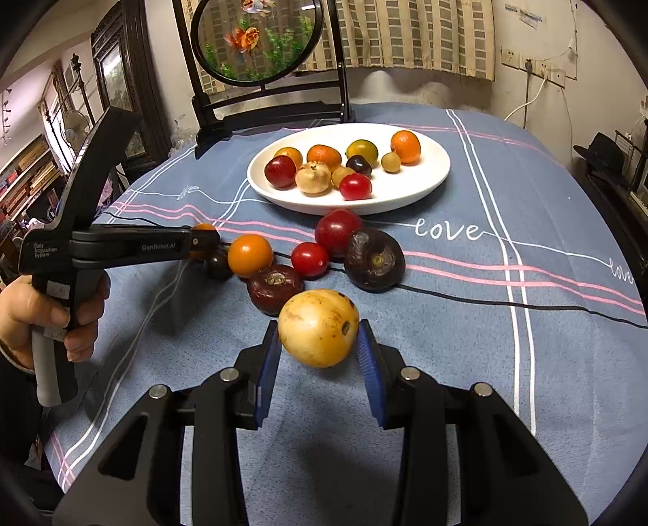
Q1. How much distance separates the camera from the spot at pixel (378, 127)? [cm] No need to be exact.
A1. That's 35 centimetres.

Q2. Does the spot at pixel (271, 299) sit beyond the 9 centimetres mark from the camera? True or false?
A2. true

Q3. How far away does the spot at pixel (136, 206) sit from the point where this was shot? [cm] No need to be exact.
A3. Close to 37 centimetres.

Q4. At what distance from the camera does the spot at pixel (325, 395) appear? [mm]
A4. 139 millimetres or so.

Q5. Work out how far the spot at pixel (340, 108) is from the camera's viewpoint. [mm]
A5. The depth is 399 millimetres.

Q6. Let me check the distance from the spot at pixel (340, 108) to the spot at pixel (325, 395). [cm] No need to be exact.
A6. Approximately 45 centimetres.

